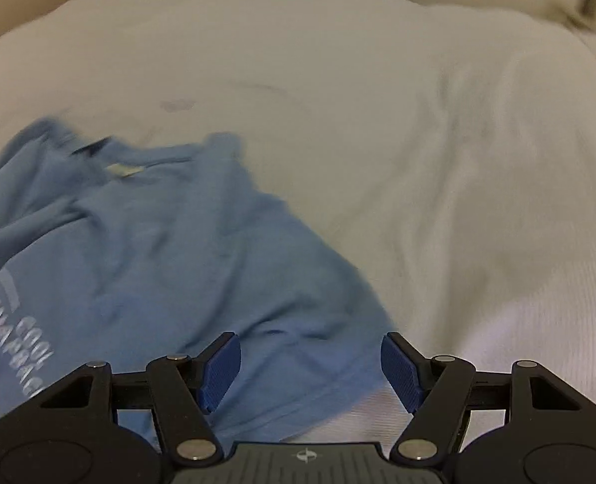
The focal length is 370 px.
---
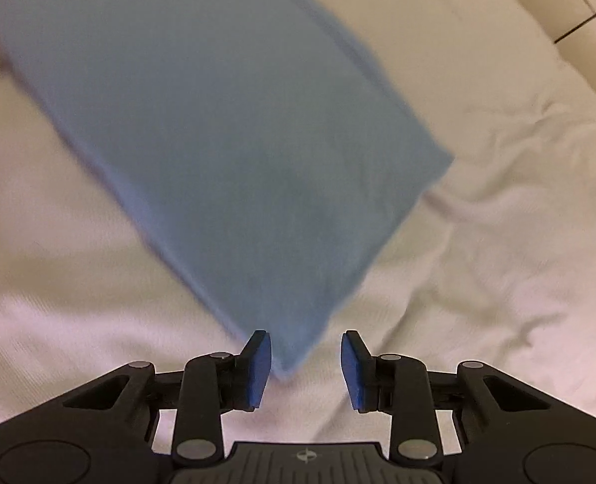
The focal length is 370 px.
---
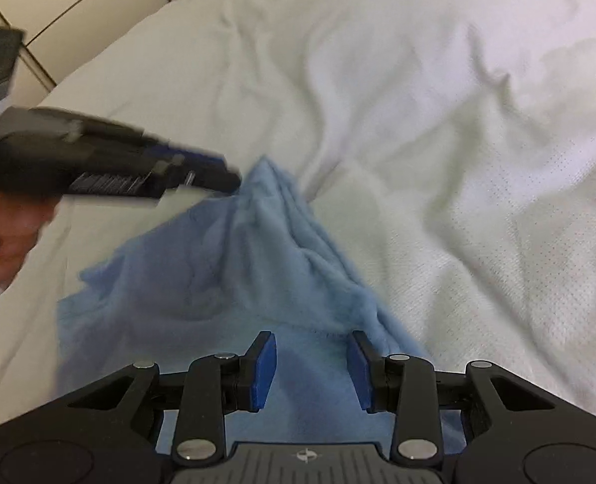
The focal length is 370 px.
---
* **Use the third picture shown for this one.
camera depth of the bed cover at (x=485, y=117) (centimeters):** 20.8
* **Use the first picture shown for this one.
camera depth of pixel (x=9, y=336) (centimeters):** 17.7
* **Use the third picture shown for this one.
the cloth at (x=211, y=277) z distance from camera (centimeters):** 21.5
